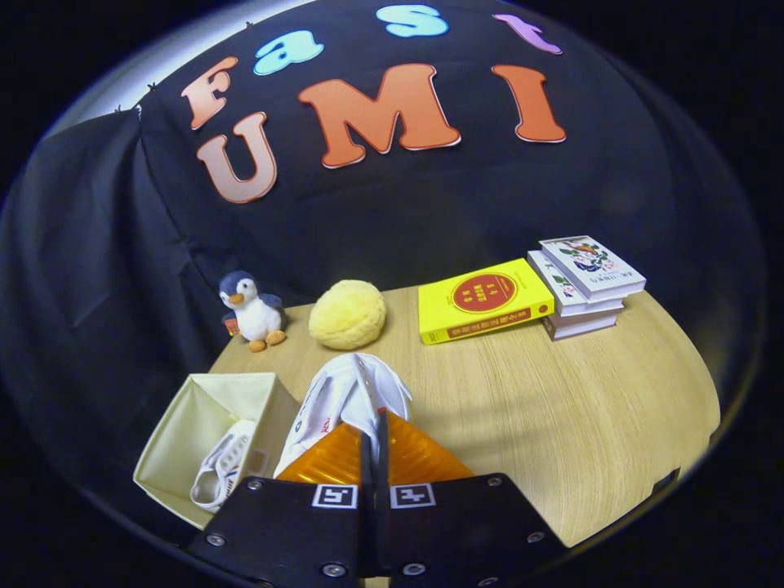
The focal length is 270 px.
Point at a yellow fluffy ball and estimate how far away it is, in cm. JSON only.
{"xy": [349, 313], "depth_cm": 50.7}
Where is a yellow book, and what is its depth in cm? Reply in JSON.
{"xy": [497, 296], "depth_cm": 47.8}
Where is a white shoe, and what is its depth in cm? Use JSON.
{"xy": [236, 435], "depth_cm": 35.5}
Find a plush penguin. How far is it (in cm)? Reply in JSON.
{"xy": [257, 313], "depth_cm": 61.2}
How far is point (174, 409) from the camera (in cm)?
29.4
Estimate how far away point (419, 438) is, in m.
0.107
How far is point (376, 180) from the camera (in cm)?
61.0
